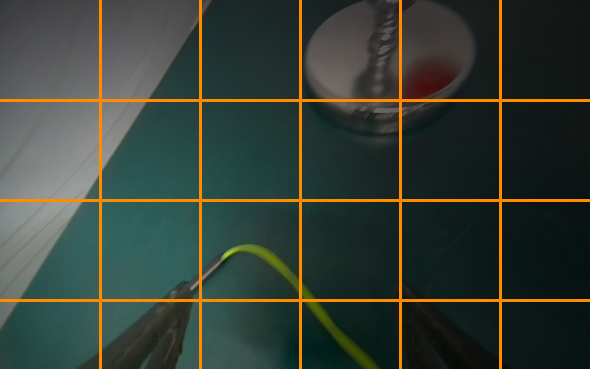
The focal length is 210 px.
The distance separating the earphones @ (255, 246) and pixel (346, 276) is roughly 6.8 cm.
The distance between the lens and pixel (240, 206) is 17.4 cm.
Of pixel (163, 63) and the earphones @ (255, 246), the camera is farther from pixel (163, 63).
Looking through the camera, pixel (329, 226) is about 15.3 cm away.
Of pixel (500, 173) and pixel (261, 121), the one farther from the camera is pixel (261, 121).
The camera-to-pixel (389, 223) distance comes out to 14.6 cm.
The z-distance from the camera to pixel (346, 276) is 13.8 cm.
